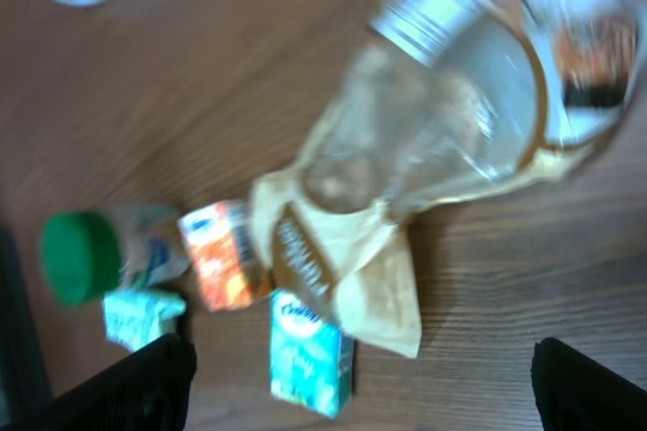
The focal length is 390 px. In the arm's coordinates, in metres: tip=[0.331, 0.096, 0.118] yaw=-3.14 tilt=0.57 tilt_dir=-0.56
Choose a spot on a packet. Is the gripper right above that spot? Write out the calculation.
Packet: at (478, 103)
Spot straight below the gripper: (488, 251)
Gap right in the picture ≈ 0.003 m
Gap up in the picture ≈ 0.070 m
Picture right, in the arm's axes = (cos(yaw), sin(yaw)) = (cos(-3.14), sin(-3.14)) = (-1.000, -0.002)
Picture up, in the arm's axes = (-sin(yaw), cos(yaw)) = (0.002, -1.000)
Move = gap right × picture right + gap up × picture up = 0.003 × (-1.000, -0.002) + 0.070 × (0.002, -1.000) = (-0.003, -0.070) m
Goal = tip + move = (0.331, 0.096) + (-0.003, -0.070) = (0.328, 0.026) m
Length of the move = √((-0.003)² + (-0.070)²) = 0.070 m
Lined up (within 0.02 m)? 0.070 ≥ 0.02, so no
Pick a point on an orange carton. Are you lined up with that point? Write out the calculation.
Orange carton: at (234, 285)
Spot straight below the gripper: (488, 251)
Gap right in the picture ≈ -0.168 m
Gap up in the picture ≈ -0.040 m
Picture right, in the arm's axes = (cos(yaw), sin(yaw)) = (cos(-3.14), sin(-3.14)) = (-1.000, -0.002)
Picture up, in the arm's axes = (-sin(yaw), cos(yaw)) = (0.002, -1.000)
Move = gap right × picture right + gap up × picture up = -0.168 × (-1.000, -0.002) + (-0.040) × (0.002, -1.000) = (0.168, 0.040) m
Goal = tip + move = (0.331, 0.096) + (0.168, 0.040) = (0.499, 0.136) m
Length of the move = √(0.168² + 0.040²) = 0.173 m
Lined up (within 0.02 m)? 0.173 ≥ 0.02, so no
